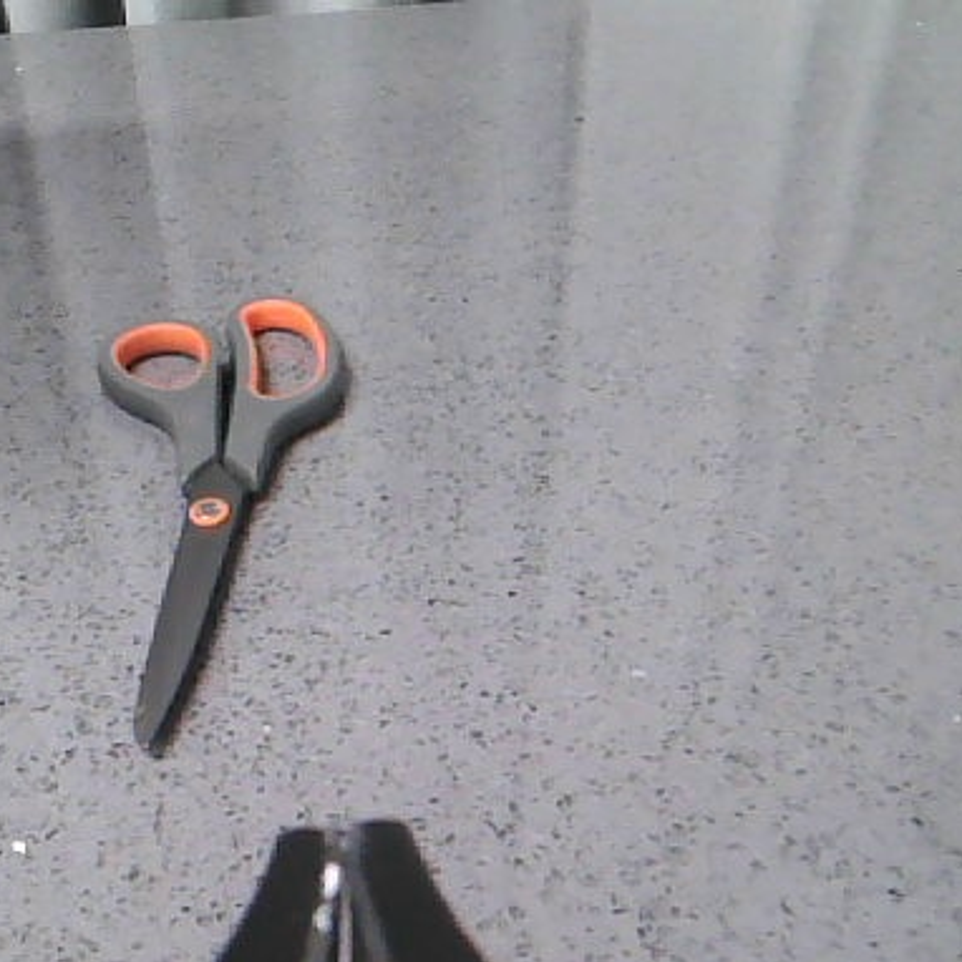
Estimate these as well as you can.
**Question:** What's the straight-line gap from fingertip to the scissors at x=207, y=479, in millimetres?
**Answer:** 240 mm.

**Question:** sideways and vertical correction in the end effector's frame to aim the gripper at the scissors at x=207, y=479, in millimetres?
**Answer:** Left 35 mm, down 25 mm.

